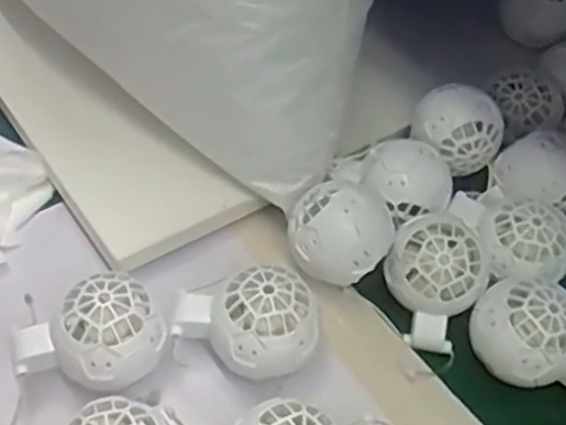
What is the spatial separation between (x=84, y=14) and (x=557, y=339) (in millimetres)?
328

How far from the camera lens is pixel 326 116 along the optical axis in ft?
1.572

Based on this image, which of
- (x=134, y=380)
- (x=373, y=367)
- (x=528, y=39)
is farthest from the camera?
(x=528, y=39)

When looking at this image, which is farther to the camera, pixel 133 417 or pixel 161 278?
pixel 161 278

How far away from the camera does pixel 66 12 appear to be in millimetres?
450

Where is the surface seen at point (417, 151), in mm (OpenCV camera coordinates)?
(87, -40, 507)

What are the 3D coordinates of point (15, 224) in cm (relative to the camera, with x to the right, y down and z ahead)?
(-17.2, 0.7, 49.9)

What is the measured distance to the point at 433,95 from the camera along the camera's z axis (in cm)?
53.6

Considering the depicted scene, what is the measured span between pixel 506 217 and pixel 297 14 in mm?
180

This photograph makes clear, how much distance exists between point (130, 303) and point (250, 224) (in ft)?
0.398

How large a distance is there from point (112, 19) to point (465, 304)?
0.268m

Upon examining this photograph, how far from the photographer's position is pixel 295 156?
485 millimetres

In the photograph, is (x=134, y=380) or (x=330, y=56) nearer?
(x=134, y=380)

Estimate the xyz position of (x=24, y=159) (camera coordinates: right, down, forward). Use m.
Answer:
(-0.171, -0.035, 0.511)

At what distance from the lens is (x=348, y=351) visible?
467mm

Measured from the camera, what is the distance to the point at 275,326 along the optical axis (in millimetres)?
419

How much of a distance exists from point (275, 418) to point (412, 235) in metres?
0.153

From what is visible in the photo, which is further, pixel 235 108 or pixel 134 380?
pixel 235 108

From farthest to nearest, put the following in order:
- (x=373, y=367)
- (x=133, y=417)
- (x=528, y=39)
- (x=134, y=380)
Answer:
(x=528, y=39) → (x=373, y=367) → (x=134, y=380) → (x=133, y=417)

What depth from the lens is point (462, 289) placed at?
18.13 inches

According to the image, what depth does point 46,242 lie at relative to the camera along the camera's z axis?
1.633 ft

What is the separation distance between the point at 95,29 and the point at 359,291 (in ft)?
0.734

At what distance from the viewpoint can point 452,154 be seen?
1.726 feet
